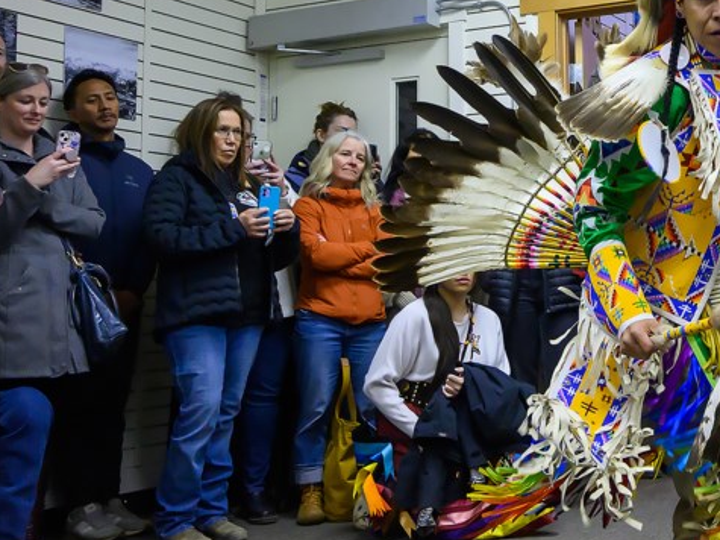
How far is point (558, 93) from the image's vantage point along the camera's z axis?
243 centimetres

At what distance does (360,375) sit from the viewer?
14.3 ft

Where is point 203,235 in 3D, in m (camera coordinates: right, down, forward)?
(-0.52, -0.12, 3.88)

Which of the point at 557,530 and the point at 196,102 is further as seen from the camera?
the point at 196,102

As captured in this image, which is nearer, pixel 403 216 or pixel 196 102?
pixel 403 216

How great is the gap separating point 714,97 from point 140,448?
3.30 metres

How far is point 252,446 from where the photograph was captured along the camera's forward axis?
433 cm

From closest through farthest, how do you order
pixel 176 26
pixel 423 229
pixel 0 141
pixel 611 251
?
1. pixel 611 251
2. pixel 423 229
3. pixel 0 141
4. pixel 176 26

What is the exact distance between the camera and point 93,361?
143 inches

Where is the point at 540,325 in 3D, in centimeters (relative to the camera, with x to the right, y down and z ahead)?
(78, 24, 479)

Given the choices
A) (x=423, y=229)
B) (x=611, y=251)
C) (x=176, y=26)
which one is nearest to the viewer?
(x=611, y=251)

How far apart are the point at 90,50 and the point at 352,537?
229cm

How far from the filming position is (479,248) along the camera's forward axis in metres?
2.50

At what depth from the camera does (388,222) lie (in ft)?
8.33

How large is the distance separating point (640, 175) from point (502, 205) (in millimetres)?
420

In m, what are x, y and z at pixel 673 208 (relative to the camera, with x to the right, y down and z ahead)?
(0.62, -0.12, 2.15)

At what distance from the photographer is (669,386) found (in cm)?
215

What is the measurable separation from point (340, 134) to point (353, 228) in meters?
0.40

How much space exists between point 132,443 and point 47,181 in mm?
1605

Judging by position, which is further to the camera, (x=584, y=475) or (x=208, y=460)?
(x=208, y=460)

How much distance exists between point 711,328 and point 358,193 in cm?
247

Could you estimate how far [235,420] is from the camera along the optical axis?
437 centimetres

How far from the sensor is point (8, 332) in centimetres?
339
